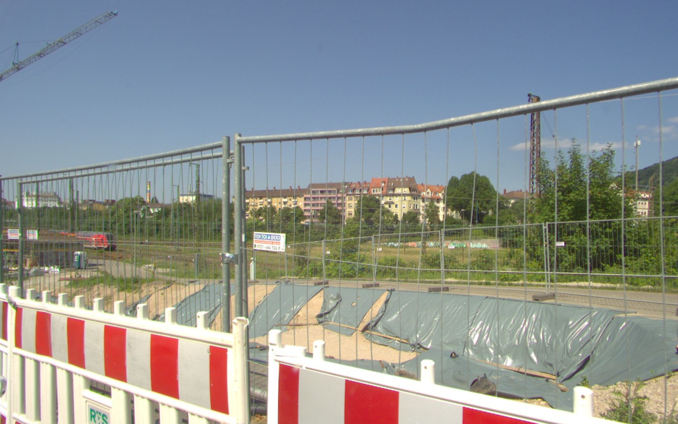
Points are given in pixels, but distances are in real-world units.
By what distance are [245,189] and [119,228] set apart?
71.9 inches

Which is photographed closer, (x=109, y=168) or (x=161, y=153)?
(x=161, y=153)

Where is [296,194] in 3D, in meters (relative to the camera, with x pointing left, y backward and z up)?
(0.21, -1.99, 0.08)

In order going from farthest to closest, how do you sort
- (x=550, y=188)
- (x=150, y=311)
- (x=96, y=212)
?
(x=150, y=311) → (x=550, y=188) → (x=96, y=212)

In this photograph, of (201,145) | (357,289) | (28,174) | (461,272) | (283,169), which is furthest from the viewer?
(461,272)

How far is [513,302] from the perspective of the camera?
32.7ft

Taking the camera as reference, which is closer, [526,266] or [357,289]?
[357,289]

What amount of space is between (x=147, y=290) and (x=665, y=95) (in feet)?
94.1

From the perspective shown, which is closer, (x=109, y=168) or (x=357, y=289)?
(x=109, y=168)

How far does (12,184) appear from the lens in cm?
422

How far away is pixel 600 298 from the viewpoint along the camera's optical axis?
9426 mm

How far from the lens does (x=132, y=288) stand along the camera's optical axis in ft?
88.4

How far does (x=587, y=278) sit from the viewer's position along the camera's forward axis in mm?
13646

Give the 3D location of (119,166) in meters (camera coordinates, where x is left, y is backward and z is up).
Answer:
(1.65, -3.05, 0.33)

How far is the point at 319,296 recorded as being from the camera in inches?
624

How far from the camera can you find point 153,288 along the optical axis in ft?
85.6

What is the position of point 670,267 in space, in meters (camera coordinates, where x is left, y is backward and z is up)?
(-10.32, -11.80, -1.66)

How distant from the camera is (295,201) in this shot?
1966mm

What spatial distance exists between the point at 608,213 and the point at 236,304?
16585mm

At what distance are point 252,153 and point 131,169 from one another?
124 cm

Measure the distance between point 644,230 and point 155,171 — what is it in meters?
16.3

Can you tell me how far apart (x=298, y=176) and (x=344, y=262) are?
73.7ft

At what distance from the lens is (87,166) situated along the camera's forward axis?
3.20 m
